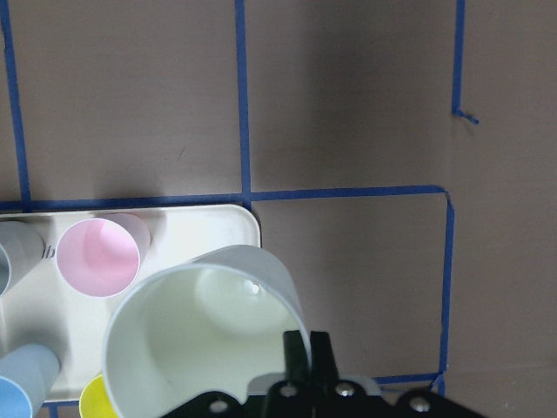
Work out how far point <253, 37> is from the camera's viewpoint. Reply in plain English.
Looking through the camera, point <253, 37> is about 43.1 cm away.

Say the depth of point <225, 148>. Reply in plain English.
Relative to the camera, point <225, 148> sits at a depth of 44.8 cm.

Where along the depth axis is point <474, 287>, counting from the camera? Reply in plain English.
The camera sees point <474, 287> at a depth of 49.9 cm.

